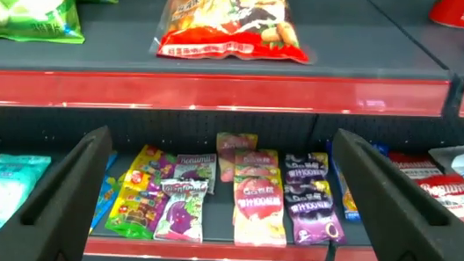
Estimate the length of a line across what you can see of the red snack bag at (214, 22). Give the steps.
True size ≈ 15.9 cm
Opposite edges: (161, 20), (293, 25)
Apparent size = √((293 - 161)² + (25 - 20)²) = 132 px
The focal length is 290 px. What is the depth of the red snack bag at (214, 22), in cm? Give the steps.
Depth = focal length × true size / apparent size = 290 × 15.9 / 132 = 34.9 cm
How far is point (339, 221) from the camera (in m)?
0.648
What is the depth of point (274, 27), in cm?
32.6
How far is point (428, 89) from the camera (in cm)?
32.0
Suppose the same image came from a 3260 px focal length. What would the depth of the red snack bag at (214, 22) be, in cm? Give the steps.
Depth = focal length × true size / apparent size = 3260 × 15.9 / 132 = 392.7 cm
